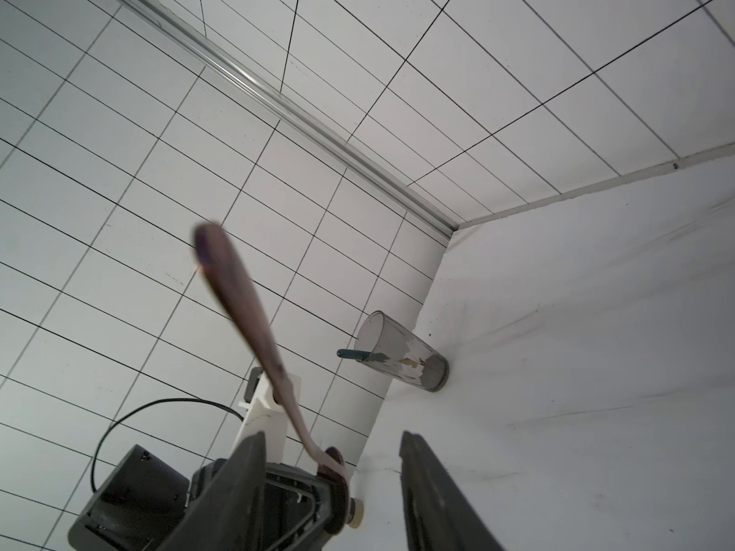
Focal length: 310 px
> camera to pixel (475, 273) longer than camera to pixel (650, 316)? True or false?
True
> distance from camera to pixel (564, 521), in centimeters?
Approx. 30.1 cm
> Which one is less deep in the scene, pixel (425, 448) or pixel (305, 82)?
Pixel (425, 448)
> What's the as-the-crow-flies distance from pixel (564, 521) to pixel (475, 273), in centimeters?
Approx. 34.8 cm
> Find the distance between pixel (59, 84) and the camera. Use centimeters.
Approx. 46.7 cm
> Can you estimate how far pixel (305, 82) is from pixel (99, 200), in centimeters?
Approx. 41.0 cm
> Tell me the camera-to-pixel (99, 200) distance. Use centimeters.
Approx. 48.2 cm
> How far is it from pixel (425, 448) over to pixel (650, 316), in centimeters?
Approx. 34.4 cm
